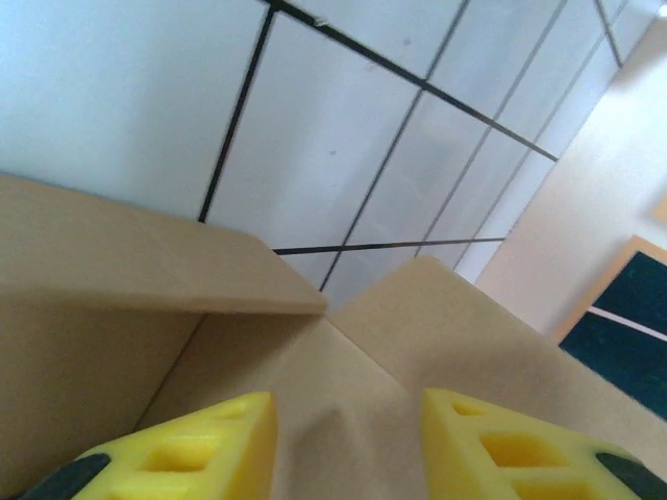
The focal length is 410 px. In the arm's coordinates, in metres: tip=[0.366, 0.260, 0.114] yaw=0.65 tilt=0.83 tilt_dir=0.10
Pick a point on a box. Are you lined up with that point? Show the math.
Box: pixel (144, 348)
Spot straight below the gripper: (194, 251)
Error right in the picture ≈ -0.029 m
Error up in the picture ≈ -0.068 m
Picture right, in the arm's axes = (cos(yaw), sin(yaw)) = (cos(0.65), sin(0.65)) = (0.796, 0.605)
Picture up, in the arm's axes = (-sin(yaw), cos(yaw)) = (-0.605, 0.796)
Move = error right × picture right + error up × picture up = -0.029 × (0.796, 0.605) + (-0.068) × (-0.605, 0.796) = (0.018, -0.072) m
Target = tip + move = (0.366, 0.260) + (0.018, -0.072) = (0.384, 0.188) m
Distance to move = √(0.018² + (-0.072)²) = 0.074 m
Lined up (within 0.02 m)? 0.074 ≥ 0.02, so no
